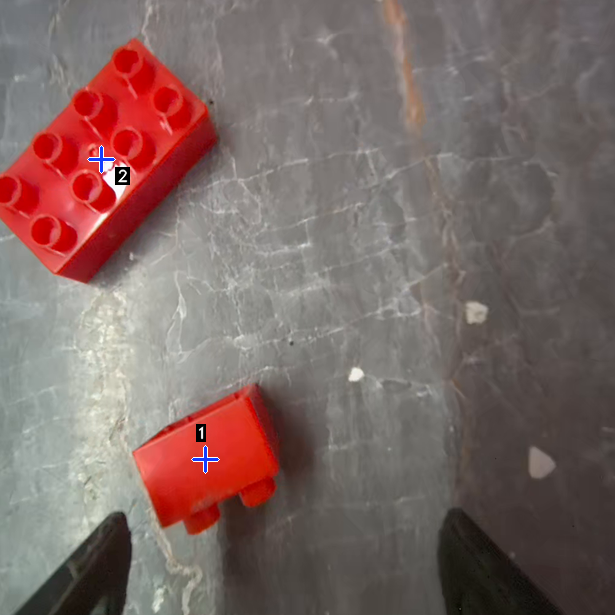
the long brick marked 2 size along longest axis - 2.4 inches
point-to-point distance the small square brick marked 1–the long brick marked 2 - 3.3 inches
